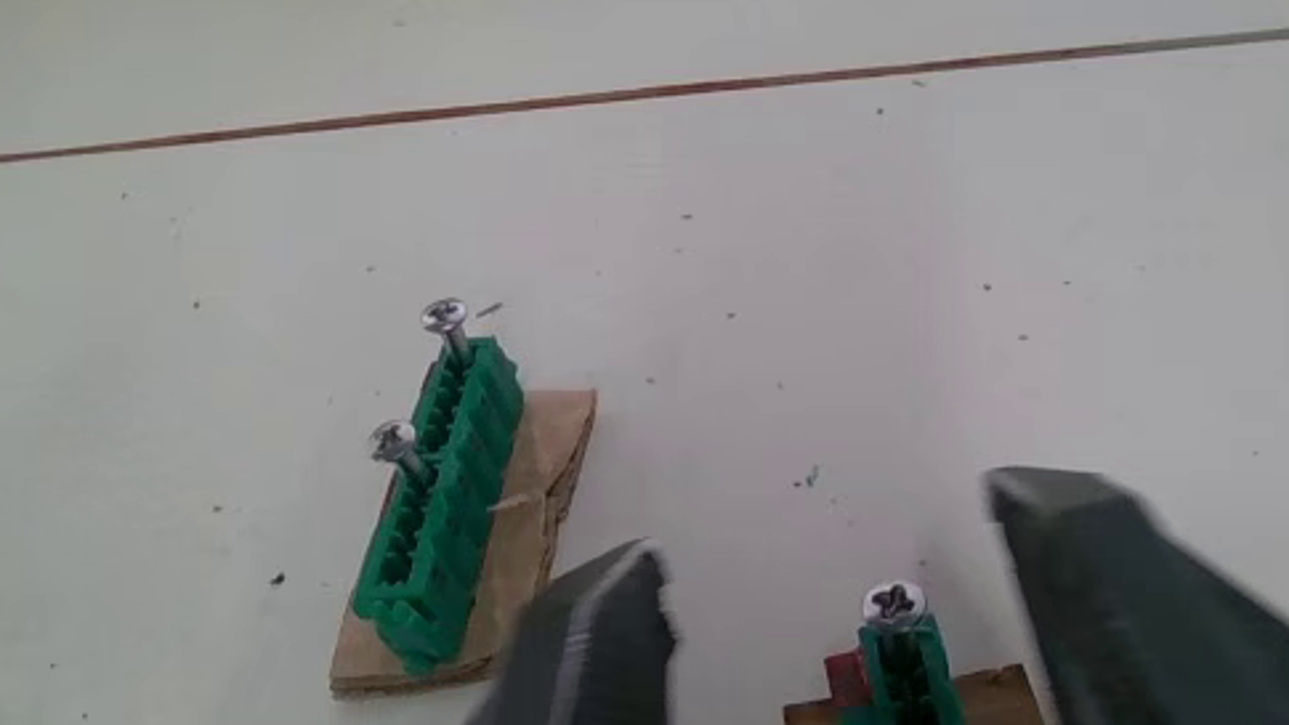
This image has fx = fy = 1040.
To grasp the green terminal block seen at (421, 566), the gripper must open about 0.5 inches.
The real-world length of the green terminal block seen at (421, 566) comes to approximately 1.8 inches.
